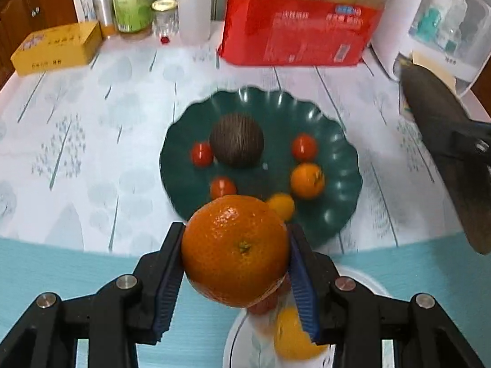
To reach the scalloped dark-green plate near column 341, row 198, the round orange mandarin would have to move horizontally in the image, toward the right.
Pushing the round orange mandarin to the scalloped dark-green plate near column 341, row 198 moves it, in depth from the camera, farther
